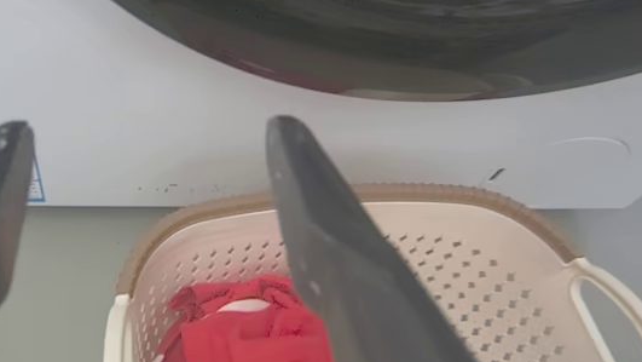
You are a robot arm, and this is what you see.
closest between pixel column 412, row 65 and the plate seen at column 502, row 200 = Plate not found
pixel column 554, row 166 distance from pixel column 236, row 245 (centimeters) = 28.1
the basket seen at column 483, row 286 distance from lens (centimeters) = 49.1
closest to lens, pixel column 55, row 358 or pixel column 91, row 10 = pixel column 91, row 10
